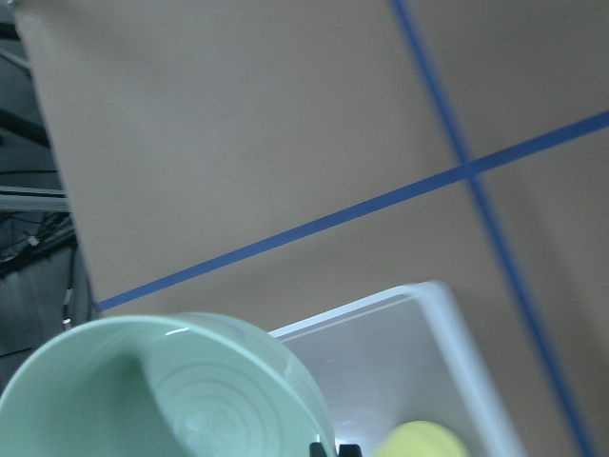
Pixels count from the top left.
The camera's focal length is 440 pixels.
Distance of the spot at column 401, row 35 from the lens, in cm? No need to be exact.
34 cm
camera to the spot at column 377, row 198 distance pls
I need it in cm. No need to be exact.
34 cm
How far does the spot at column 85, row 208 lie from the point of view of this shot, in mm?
460 mm
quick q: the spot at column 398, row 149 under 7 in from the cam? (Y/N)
N
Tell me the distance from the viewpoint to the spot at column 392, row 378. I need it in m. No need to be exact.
0.34 m
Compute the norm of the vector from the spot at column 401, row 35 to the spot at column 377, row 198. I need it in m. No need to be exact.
0.12 m
